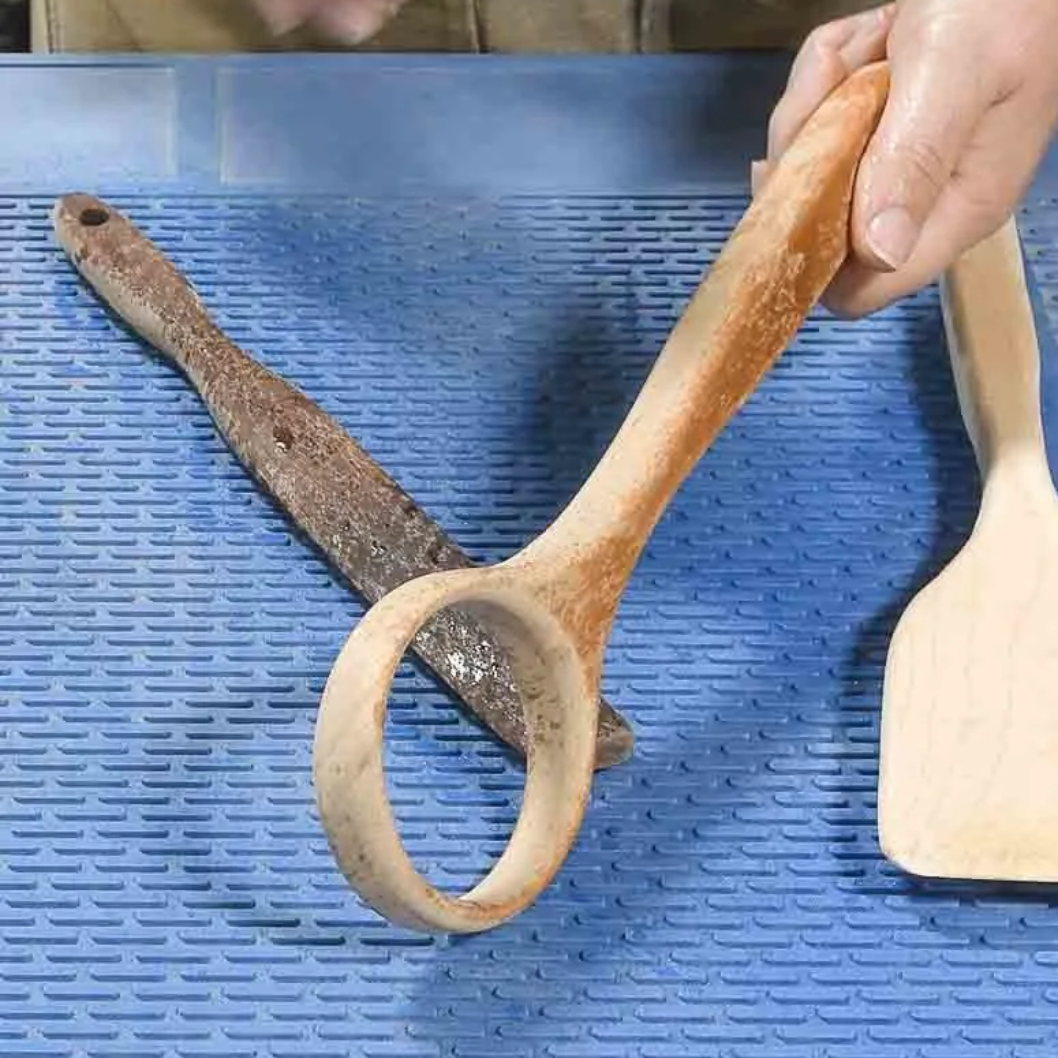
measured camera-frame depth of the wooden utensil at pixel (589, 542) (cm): 78.1
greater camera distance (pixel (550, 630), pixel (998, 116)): pixel (998, 116)
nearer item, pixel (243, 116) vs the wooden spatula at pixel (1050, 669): wooden spatula at pixel (1050, 669)
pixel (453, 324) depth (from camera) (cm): 100.1
